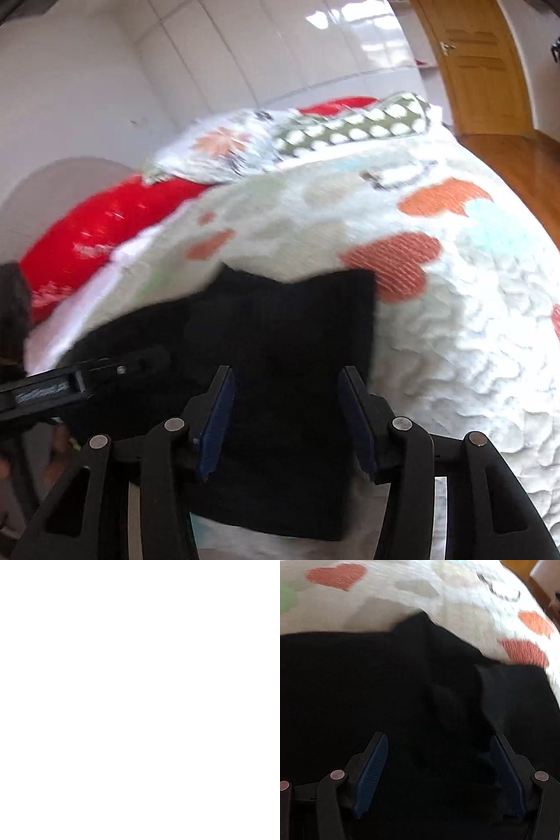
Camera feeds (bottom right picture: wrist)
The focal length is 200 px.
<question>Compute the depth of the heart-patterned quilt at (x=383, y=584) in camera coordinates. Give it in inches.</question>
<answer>9.5 in</answer>
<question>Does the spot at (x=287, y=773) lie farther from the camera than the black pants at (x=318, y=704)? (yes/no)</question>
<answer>no</answer>
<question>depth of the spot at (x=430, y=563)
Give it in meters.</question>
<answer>0.316 m</answer>
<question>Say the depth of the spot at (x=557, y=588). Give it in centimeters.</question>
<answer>179.0 cm</answer>
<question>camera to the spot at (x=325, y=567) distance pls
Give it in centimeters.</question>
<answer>23.4 cm</answer>
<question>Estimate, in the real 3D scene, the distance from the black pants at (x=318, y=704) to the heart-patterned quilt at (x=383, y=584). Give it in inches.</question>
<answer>8.0 in</answer>
